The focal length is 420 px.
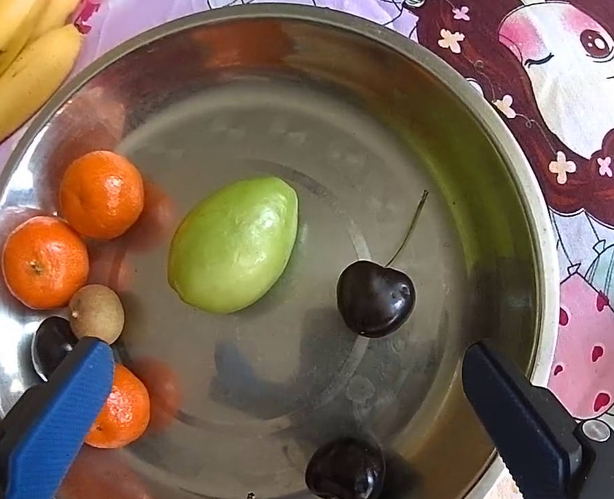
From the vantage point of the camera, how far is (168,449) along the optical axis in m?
0.15

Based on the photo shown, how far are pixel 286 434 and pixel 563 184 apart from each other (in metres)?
0.15

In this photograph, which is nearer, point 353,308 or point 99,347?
point 99,347

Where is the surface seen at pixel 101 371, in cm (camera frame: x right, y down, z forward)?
(-5.3, 3.3, 9.7)

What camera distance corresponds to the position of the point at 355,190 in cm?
16.6

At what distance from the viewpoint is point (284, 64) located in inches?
6.62

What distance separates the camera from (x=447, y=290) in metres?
0.15

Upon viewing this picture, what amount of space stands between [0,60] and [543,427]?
270 mm

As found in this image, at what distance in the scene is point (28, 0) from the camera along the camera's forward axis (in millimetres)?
156

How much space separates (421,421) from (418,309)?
0.138ft

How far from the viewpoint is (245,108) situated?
17.9 cm

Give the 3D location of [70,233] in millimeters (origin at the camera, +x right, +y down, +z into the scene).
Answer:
(-97, -5, 154)

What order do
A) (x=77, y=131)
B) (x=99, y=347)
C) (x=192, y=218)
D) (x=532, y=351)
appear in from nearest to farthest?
(x=99, y=347) → (x=532, y=351) → (x=192, y=218) → (x=77, y=131)

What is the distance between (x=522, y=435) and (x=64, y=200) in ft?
0.57

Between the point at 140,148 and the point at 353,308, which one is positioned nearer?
the point at 353,308

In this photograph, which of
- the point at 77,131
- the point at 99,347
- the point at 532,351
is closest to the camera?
the point at 99,347

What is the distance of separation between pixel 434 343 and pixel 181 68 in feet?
0.51

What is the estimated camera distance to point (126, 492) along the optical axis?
0.14 meters

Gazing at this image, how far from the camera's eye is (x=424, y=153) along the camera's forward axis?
0.522ft

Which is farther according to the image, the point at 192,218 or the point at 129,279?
the point at 129,279

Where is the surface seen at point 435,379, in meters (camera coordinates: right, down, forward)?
(0.047, 0.048, 0.145)

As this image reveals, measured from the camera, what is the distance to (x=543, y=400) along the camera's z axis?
77 mm

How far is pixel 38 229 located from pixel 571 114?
234 mm
